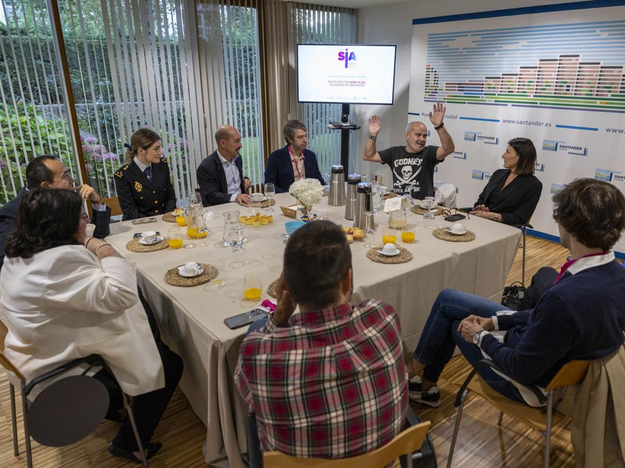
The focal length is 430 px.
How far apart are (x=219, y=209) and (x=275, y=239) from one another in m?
0.83

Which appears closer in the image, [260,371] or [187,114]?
[260,371]

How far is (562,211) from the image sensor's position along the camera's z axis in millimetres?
1564

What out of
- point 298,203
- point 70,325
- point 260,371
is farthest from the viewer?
point 298,203

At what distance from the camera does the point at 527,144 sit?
3.23m

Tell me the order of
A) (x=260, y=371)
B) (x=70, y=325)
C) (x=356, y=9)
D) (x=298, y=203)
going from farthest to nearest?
(x=356, y=9)
(x=298, y=203)
(x=70, y=325)
(x=260, y=371)

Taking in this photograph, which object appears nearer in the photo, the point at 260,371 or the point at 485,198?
the point at 260,371

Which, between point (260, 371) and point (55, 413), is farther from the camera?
point (55, 413)

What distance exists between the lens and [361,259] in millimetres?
2303

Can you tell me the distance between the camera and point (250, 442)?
1.33 meters

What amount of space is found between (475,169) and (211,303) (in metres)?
4.43

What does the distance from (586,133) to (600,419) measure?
12.2ft

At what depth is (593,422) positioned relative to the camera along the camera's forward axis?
4.96 ft

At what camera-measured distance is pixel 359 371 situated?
3.58ft

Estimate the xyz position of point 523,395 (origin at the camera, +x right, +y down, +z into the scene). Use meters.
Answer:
(0.81, 0.62, 1.65)

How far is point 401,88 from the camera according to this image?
6.17m

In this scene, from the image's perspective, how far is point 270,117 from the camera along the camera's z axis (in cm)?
601

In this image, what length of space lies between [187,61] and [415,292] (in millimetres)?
4233

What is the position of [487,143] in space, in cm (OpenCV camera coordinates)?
(210, -109, 517)

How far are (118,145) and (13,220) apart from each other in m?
2.79

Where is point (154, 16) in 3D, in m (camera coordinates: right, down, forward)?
(-1.74, -2.40, 4.80)

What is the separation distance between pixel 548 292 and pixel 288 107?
521cm

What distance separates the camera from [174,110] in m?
5.19
